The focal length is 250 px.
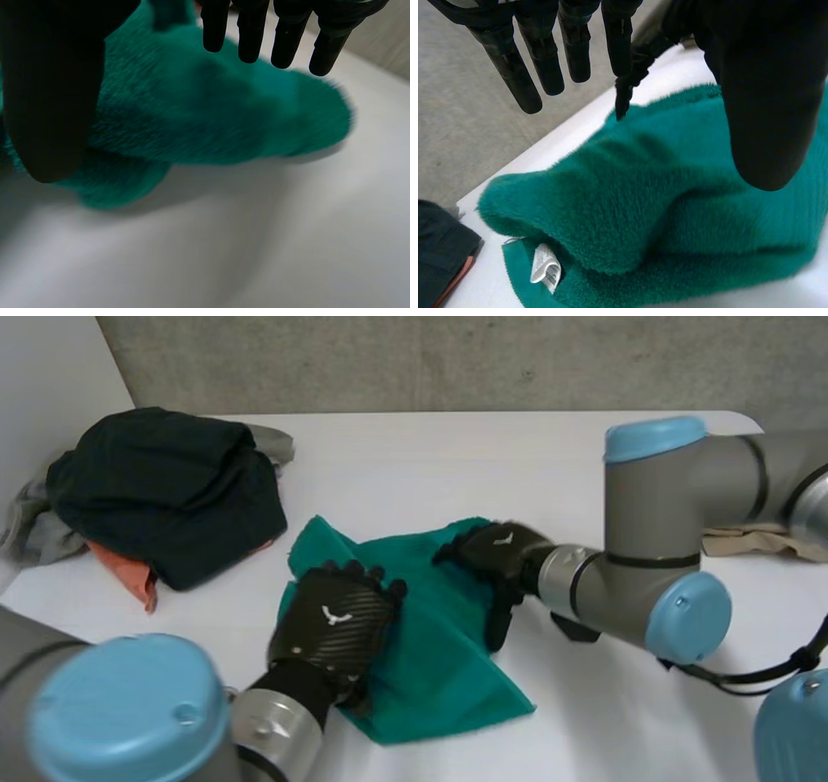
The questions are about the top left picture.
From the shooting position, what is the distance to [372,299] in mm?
128

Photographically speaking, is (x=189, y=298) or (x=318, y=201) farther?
(x=318, y=201)

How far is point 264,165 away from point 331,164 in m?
0.064

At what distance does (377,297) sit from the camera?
0.424 ft

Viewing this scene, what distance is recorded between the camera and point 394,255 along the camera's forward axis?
152 mm

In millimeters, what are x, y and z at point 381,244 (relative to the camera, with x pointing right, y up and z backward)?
(111, -58, -156)

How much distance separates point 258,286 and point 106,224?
0.082 meters

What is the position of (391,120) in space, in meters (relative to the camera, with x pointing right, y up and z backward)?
(0.236, 0.040, -0.312)

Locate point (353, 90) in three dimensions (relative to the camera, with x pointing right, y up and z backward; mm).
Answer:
(218, 88, -361)

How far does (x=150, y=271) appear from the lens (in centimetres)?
11.8

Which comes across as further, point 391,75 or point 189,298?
point 391,75

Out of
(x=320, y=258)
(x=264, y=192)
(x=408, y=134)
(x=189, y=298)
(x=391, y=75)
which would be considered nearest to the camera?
(x=189, y=298)

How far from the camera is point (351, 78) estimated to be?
403 millimetres

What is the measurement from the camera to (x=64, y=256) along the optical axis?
0.119 metres

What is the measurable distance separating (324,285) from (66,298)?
0.122 m

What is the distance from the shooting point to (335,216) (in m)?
0.164

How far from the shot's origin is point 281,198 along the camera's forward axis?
16.5 centimetres

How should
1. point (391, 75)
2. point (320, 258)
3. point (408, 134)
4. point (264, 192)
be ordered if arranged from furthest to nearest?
point (391, 75) > point (408, 134) > point (264, 192) > point (320, 258)

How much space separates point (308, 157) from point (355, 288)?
10.2cm

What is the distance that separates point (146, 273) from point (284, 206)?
0.092m

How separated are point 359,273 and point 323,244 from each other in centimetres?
2.2

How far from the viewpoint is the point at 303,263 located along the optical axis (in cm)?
13.3

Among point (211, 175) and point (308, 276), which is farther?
point (211, 175)
